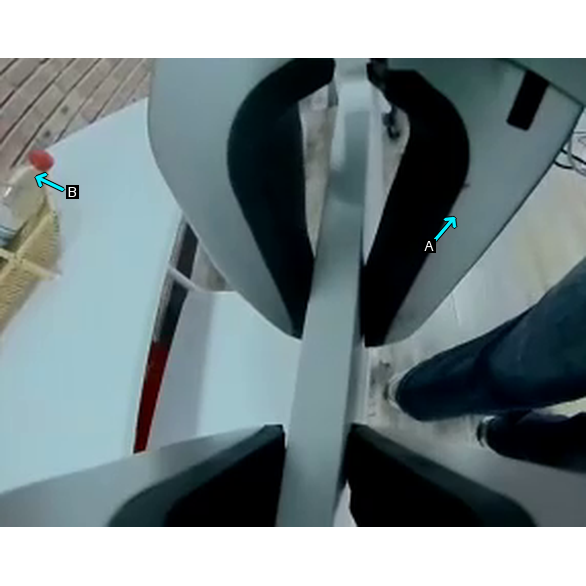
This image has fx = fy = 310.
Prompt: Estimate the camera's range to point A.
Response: 0.095 m

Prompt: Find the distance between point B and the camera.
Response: 0.321 m

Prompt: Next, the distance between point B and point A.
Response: 0.457 m

